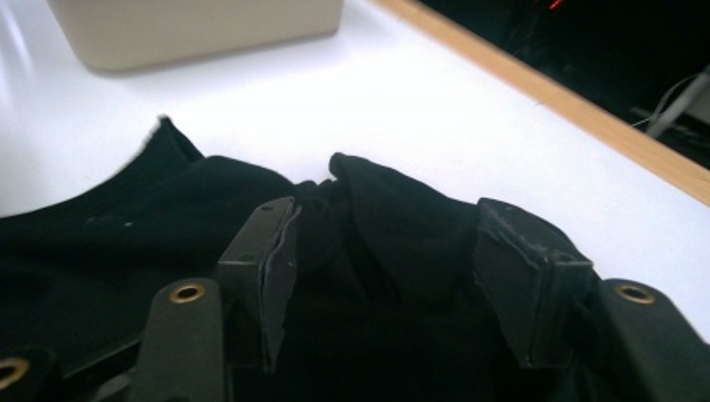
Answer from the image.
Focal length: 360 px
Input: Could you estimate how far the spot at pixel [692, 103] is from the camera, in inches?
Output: 49.5 in
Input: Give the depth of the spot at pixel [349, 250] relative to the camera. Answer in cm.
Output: 20.0 cm
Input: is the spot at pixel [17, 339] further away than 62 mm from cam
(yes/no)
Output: yes
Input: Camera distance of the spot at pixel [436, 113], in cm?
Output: 31.9 cm
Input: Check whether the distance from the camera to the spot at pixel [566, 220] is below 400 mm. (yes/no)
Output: yes
